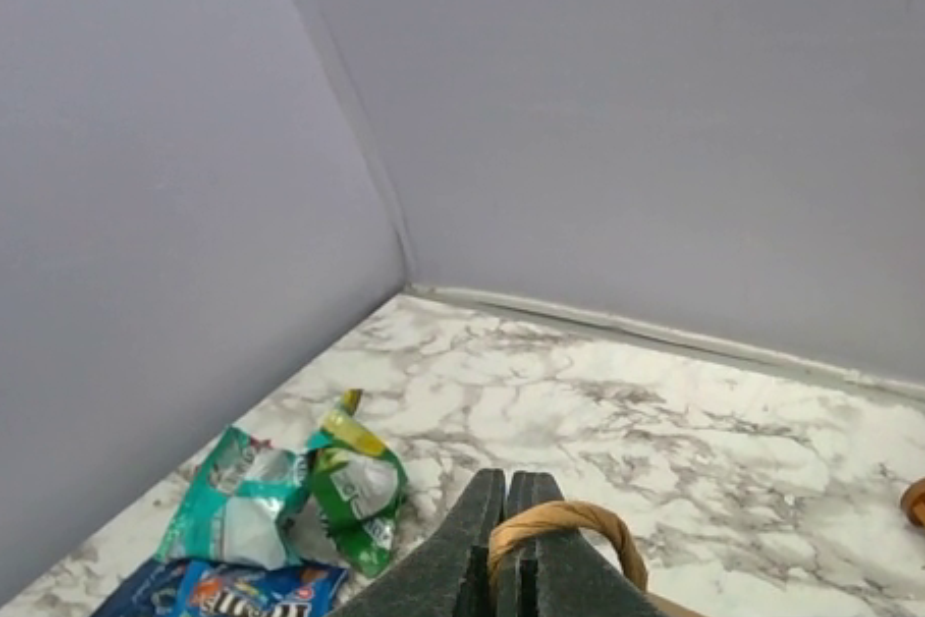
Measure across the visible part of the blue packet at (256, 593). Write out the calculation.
True size ≈ 12.0 cm
Edges: (178, 592), (335, 594)
Size in the image = √((335 − 178)² + (594 − 592)²) = 157 px
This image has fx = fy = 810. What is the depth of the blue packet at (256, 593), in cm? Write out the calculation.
Depth = focal length × true size / size in the image = 810 × 12.0 / 157 = 61.9 cm
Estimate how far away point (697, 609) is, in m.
0.582
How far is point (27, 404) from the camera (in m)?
0.743
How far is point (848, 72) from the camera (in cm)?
59.8
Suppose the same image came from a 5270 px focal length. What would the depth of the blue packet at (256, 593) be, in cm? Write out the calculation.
Depth = focal length × true size / size in the image = 5270 × 12.0 / 157 = 402.8 cm
